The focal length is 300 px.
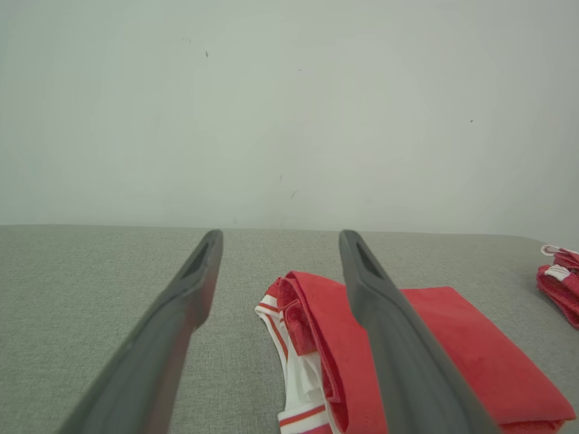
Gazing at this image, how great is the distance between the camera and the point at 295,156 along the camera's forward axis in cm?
57.9

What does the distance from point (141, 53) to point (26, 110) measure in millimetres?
211

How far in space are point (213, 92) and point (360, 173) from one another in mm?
334

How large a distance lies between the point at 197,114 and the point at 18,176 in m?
0.333

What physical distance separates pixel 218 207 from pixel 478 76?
0.594m

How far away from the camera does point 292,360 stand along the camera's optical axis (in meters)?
0.227

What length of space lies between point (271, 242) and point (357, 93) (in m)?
0.344

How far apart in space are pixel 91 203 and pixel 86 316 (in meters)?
0.359

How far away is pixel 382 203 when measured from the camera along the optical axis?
2.198 ft

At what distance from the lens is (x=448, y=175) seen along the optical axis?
67.8 cm

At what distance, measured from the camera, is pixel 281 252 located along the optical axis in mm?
380

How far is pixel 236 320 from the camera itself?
26.2 centimetres

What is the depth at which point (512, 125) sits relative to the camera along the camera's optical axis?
661 mm

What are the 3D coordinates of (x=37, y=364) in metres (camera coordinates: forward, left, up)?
(0.200, 0.183, -0.108)

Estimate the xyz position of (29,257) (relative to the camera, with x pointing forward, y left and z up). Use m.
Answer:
(0.309, 0.291, -0.045)

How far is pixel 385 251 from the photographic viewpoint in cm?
43.4

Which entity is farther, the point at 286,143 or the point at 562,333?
the point at 286,143

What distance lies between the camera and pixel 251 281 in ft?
1.030

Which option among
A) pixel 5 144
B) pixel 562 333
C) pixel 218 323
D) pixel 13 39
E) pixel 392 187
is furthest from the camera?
pixel 392 187

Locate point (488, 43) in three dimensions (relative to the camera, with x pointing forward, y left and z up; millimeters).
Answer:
(570, -393, 344)

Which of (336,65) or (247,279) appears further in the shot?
(336,65)

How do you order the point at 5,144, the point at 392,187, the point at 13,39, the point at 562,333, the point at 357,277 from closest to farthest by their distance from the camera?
the point at 357,277
the point at 562,333
the point at 13,39
the point at 5,144
the point at 392,187

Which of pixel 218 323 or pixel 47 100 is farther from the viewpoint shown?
pixel 47 100
